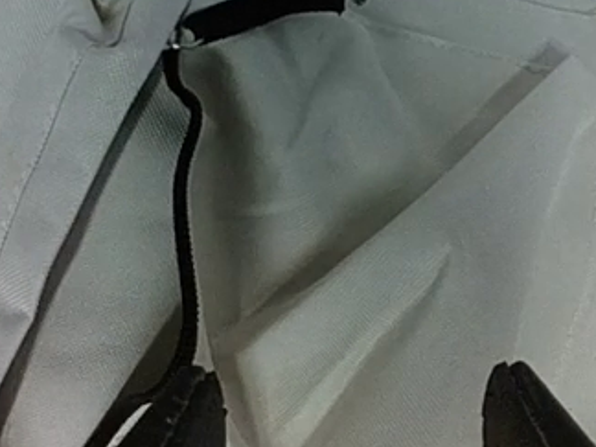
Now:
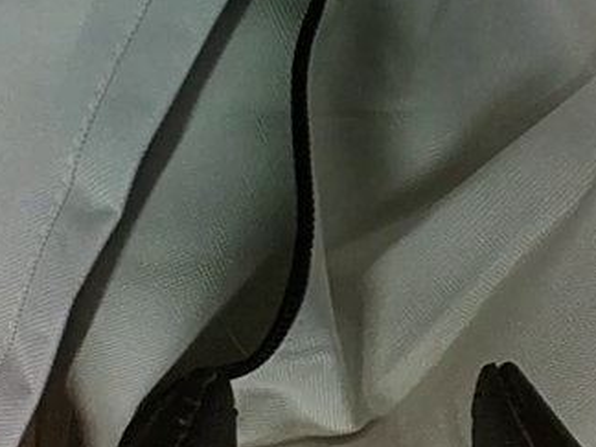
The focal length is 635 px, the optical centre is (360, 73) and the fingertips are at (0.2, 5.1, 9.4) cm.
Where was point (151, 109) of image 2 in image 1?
[54, 230]
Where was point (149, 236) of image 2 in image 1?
[60, 329]
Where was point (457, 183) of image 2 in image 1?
[319, 275]
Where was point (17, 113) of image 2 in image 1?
out of view
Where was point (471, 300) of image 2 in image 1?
[337, 379]
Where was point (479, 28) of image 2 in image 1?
[336, 136]
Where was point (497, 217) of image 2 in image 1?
[358, 304]
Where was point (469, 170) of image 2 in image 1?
[330, 264]
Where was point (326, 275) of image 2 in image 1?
[210, 355]
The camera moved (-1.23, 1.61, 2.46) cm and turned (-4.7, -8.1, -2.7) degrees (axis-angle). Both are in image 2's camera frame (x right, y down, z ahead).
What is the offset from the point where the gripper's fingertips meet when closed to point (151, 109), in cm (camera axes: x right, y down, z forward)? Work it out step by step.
Match in image 1: (54, 230)
Lens distortion: too large to triangulate
Depth: about 12.8 cm
Right of the camera: about -4.4 cm
Down from the camera: about 0.8 cm
Offset = (right, down, depth) - fingertips = (-4.4, 0.8, 12.8) - (0.2, 5.1, 9.4) = (-4.6, -4.3, 3.4) cm
If I closed now, would that point be between the fingertips? no
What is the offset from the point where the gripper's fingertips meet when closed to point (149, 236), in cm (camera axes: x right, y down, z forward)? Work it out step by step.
Match in image 1: (60, 329)
Lens distortion: too large to triangulate
Depth: about 13.7 cm
Right of the camera: about -4.8 cm
Down from the camera: about 3.7 cm
Offset = (right, down, depth) - fingertips = (-4.8, 3.7, 13.7) - (0.2, 5.1, 9.4) = (-5.0, -1.4, 4.3) cm
If I closed now, would that point be between the fingertips? no
